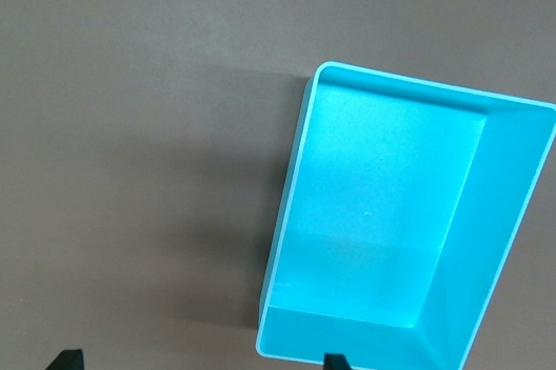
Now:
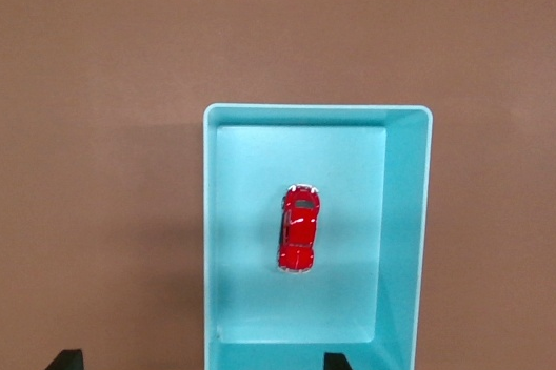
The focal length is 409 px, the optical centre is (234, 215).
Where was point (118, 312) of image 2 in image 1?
[166, 260]
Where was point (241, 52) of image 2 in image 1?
[353, 1]
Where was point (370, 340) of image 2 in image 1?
[411, 326]
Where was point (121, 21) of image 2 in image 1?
out of view
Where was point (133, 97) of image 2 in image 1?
[222, 32]
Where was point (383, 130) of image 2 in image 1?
[484, 118]
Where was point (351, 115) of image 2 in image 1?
[465, 98]
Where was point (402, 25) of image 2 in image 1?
[539, 1]
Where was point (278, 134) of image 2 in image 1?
[371, 101]
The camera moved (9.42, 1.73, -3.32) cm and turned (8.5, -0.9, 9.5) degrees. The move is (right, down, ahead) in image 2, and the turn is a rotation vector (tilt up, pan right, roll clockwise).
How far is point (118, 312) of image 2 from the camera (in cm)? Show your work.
In image 1: (166, 260)
Lens distortion: small
Corrected for the turn = (166, 260) rotated by (-8.5, 0.9, -9.5) degrees = (184, 333)
Parallax in x = 184 - 118 = 66 px
Pixels from centre = 184 - 234 = -50 px
Depth = (focal length * move right - pixels from centre * move ahead) / parallax = (409 * 9.42 - (-50) * (-3.32)) / 66 = (3852.78 - 166) / 66 = 3686.78 / 66 = 55.9 cm
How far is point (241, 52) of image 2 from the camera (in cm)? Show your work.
In image 1: (353, 1)
Lens distortion: small
Corrected for the turn = (353, 1) rotated by (-8.5, 0.9, -9.5) degrees = (322, 57)
Parallax in x = 322 - 241 = 81 px
Pixels from centre = 322 - 234 = 88 px
Depth = (focal length * move right - pixels from centre * move ahead) / parallax = (409 * 9.42 - 88 * (-3.32)) / 81 = (3852.78 - (-292.16)) / 81 = 4144.94 / 81 = 51.2 cm
